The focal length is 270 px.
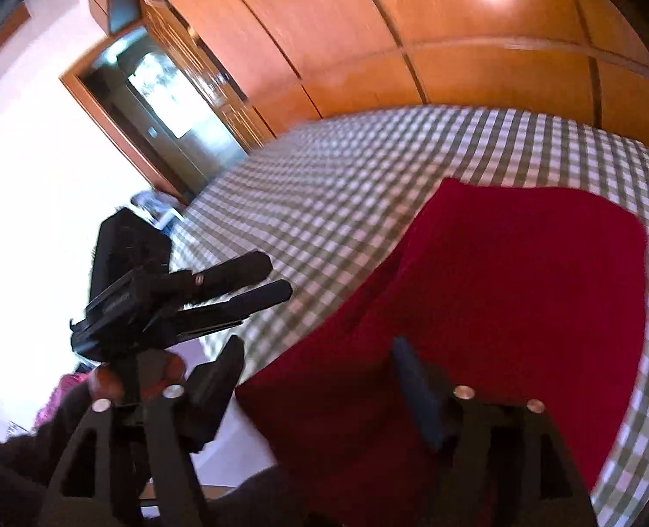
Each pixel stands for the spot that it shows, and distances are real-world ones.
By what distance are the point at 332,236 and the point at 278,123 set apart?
79.1 centimetres

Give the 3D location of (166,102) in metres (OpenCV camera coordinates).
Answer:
(-1.645, -1.731, 2.111)

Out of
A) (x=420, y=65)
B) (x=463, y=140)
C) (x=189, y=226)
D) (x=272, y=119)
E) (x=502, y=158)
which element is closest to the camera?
(x=502, y=158)

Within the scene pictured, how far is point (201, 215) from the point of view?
0.64 meters

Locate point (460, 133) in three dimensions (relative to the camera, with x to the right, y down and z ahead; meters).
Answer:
(0.224, -0.214, 0.364)

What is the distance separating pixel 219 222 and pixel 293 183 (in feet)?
0.60

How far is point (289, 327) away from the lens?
28.0 cm

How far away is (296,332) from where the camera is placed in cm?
27.2

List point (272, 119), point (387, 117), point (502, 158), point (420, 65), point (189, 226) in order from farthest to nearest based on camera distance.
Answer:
point (272, 119) → point (189, 226) → point (387, 117) → point (420, 65) → point (502, 158)

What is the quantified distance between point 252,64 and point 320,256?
0.82 meters

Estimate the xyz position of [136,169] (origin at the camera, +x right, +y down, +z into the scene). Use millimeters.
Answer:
(-1814, -944, 2037)

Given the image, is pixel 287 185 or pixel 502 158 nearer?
pixel 502 158

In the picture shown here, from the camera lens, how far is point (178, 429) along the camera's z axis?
0.06 meters

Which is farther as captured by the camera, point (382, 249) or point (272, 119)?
point (272, 119)

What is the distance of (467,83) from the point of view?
1.237 feet

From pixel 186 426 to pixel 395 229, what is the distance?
11.31 inches

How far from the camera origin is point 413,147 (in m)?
0.40

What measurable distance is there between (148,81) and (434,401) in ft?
10.89

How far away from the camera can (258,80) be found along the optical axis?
77.3 cm

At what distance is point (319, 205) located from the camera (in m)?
0.41

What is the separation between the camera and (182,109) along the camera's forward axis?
7.117ft

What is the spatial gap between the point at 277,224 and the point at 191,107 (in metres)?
2.63

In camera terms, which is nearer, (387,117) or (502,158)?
(502,158)
